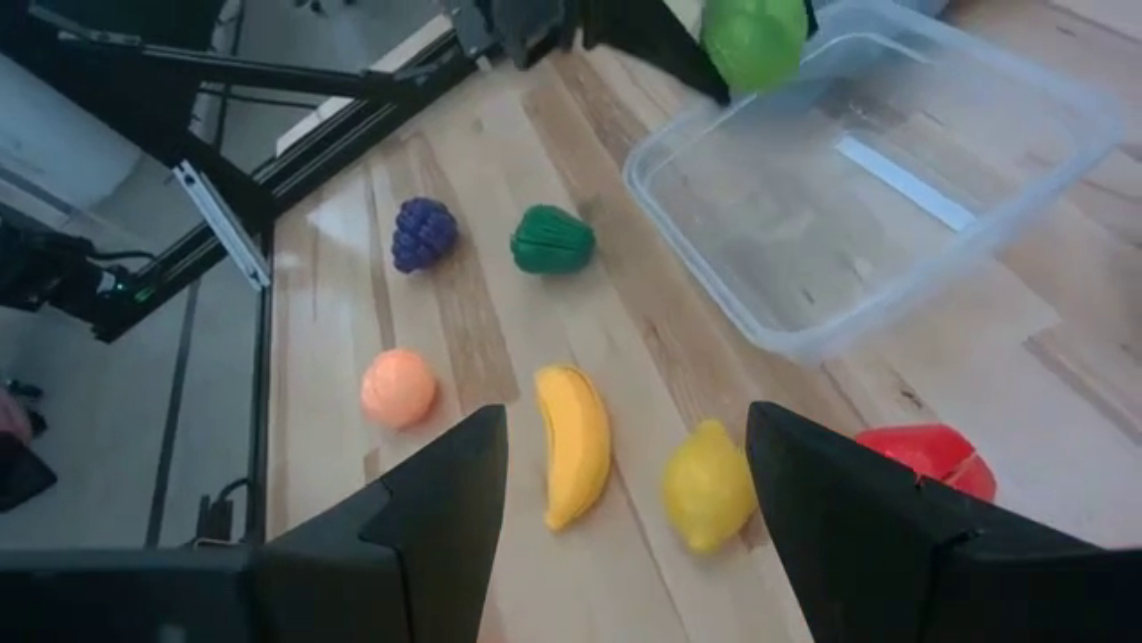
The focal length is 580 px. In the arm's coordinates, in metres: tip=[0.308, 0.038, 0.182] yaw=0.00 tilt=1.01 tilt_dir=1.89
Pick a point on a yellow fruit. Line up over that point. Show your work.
Yellow fruit: at (707, 481)
Spot straight below the gripper: (794, 585)
Gap right in the image ≈ -0.025 m
Gap up in the image ≈ 0.040 m
Image right, in the arm's axes = (cos(yaw), sin(yaw)) = (cos(0.00), sin(0.00)) = (1.000, 0.000)
Image up, in the arm's axes = (-sin(yaw), cos(yaw)) = (0.000, 1.000)
Move = gap right × image right + gap up × image up = -0.025 × (1.000, 0.000) + 0.040 × (0.000, 1.000) = (-0.025, 0.040) m
Goal = tip + move = (0.308, 0.038) + (-0.025, 0.040) = (0.283, 0.078) m
Length of the move = √((-0.025)² + 0.040²) = 0.047 m
Lined up before the move (within 0.02 m)? 0.047 ≥ 0.02, so no
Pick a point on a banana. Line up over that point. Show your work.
Banana: at (577, 425)
Spot straight below the gripper: (794, 585)
Gap right in the image ≈ -0.094 m
Gap up in the image ≈ 0.083 m
Image right, in the arm's axes = (cos(yaw), sin(yaw)) = (cos(0.00), sin(0.00)) = (1.000, 0.000)
Image up, in the arm's axes = (-sin(yaw), cos(yaw)) = (0.000, 1.000)
Move = gap right × image right + gap up × image up = -0.094 × (1.000, 0.000) + 0.083 × (0.000, 1.000) = (-0.094, 0.083) m
Goal = tip + move = (0.308, 0.038) + (-0.094, 0.083) = (0.214, 0.121) m
Length of the move = √((-0.094)² + 0.083²) = 0.125 m
Lined up before the move (within 0.02 m)? 0.125 ≥ 0.02, so no
